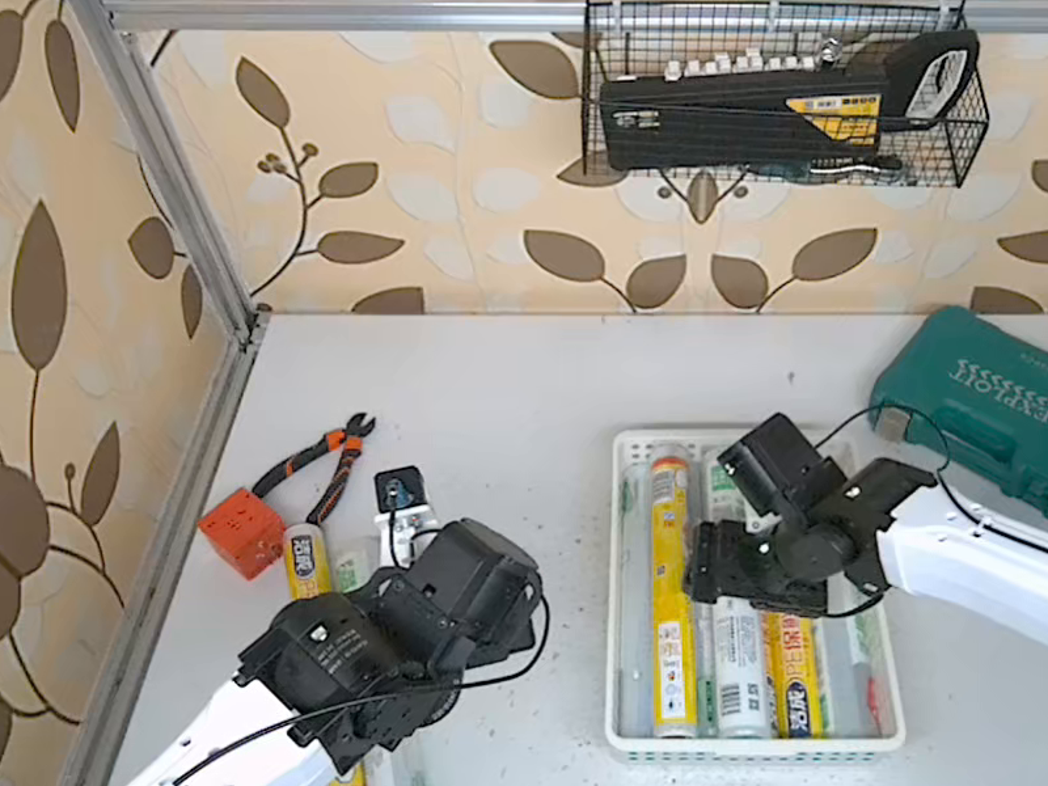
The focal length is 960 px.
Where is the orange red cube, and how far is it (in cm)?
(241, 529), 96.9 cm
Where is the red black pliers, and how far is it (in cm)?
(349, 440), 109.1 cm
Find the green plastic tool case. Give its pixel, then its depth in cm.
(963, 381), 109.6 cm
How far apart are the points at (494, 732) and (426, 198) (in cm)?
60.5
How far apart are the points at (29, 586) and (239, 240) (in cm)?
48.7
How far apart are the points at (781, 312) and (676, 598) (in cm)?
49.3
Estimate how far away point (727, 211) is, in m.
1.14
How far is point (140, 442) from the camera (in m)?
1.02
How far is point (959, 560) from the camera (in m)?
0.58
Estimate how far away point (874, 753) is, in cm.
84.6
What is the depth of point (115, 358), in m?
0.99
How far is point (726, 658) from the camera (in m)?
0.85
